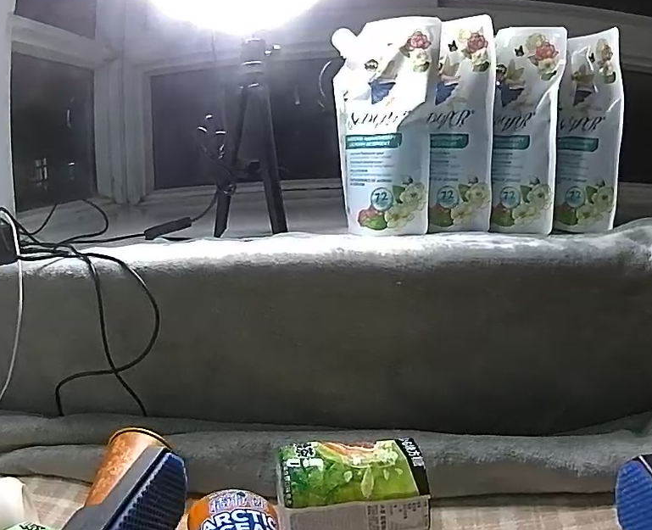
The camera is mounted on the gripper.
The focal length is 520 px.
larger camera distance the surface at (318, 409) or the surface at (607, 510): surface at (318, 409)
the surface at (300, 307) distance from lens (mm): 416
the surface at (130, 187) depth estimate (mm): 1186
